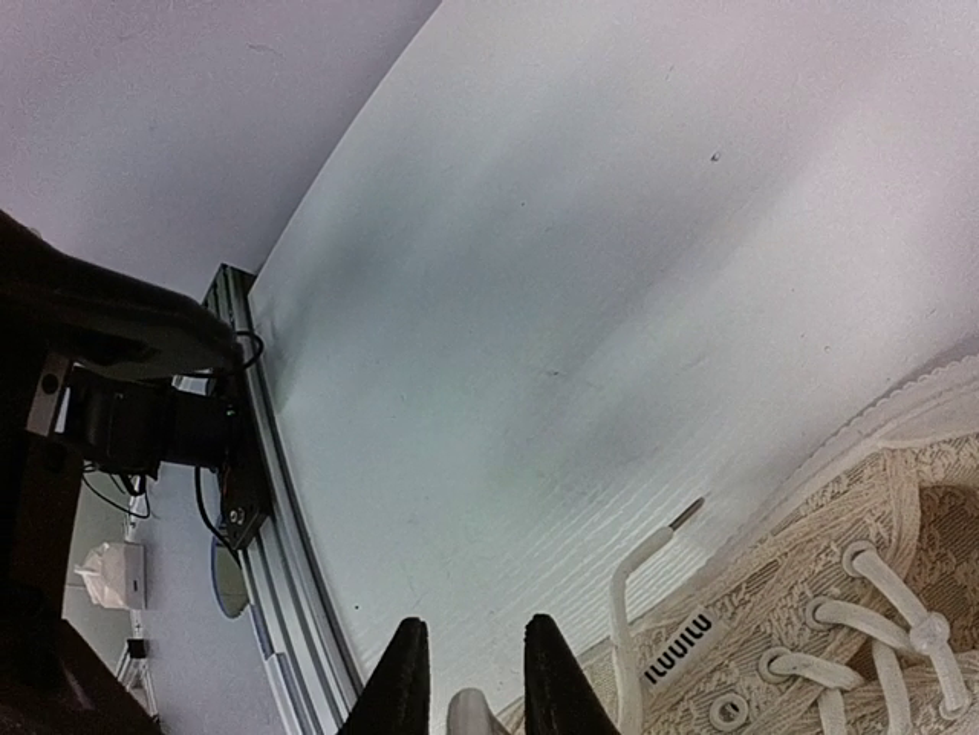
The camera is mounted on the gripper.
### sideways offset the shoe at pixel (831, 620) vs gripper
right 7.9 cm

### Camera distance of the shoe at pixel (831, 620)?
roughly 9.3 cm

